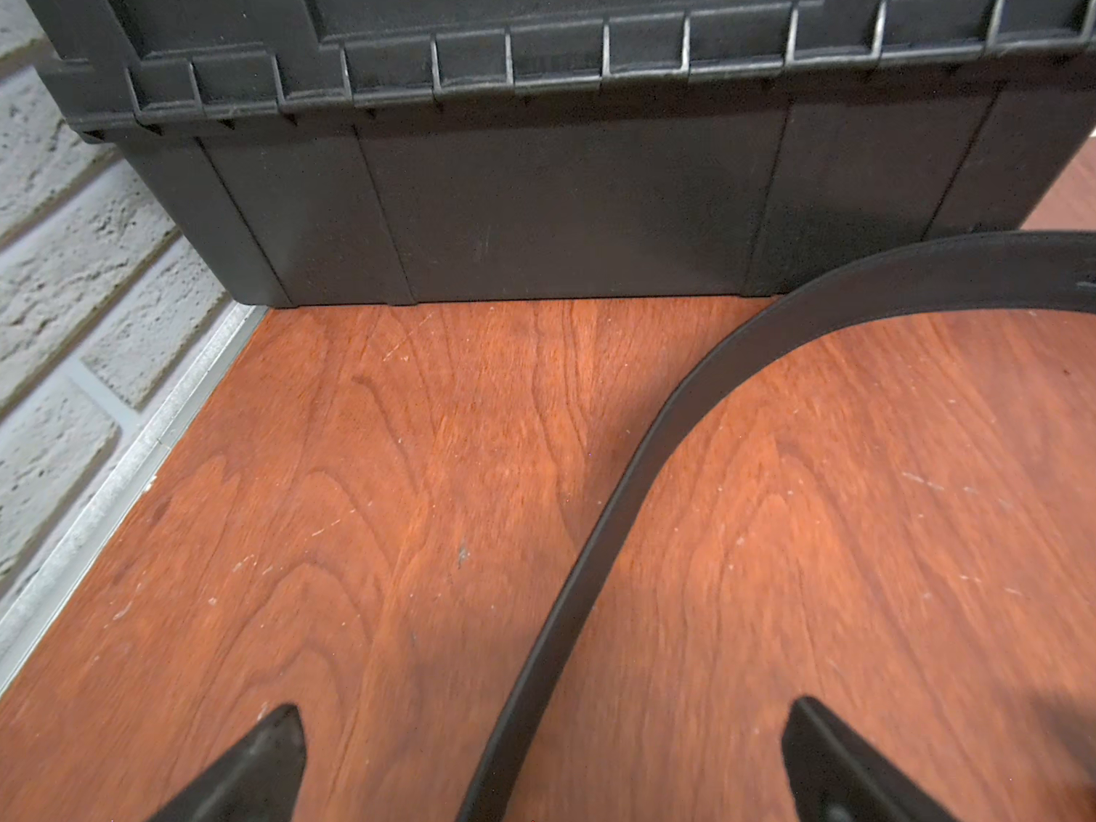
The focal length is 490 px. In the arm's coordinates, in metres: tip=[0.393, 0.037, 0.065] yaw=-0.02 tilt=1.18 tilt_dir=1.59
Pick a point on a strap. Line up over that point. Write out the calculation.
Strap: at (1008, 279)
Going straight down, the gripper lands at: (568, 770)
Error right in the image ~ 0.207 m
Error up in the image ~ 0.174 m
Image right, in the arm's axes = (cos(yaw), sin(yaw)) = (cos(-0.02), sin(-0.02)) = (1.000, -0.020)
Image up, in the arm's axes = (-sin(yaw), cos(yaw)) = (0.020, 1.000)
Move = error right * image right + error up * image up = 0.207 * (1.000, -0.020) + 0.174 * (0.020, 1.000) = (0.210, 0.170) m
Goal = tip + move = (0.393, 0.037) + (0.210, 0.170) = (0.603, 0.207) m
Distance to move = sqrt(0.210**2 + 0.170**2) = 0.270 m
Lined up before moving (within 0.02 m)? 0.270 >= 0.02, so no
